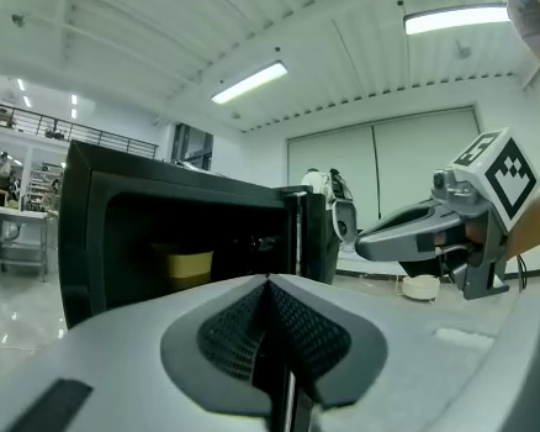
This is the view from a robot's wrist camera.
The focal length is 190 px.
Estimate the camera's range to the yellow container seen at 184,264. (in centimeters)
It's 36.0 cm away.

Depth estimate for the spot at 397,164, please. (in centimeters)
Maybe 264.8 cm.

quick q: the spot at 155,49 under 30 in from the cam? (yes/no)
no

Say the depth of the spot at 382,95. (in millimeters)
2350 mm or so.

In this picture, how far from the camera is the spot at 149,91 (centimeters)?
I'd estimate 225.1 cm.

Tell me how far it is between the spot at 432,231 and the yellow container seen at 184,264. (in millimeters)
The distance is about 395 mm.

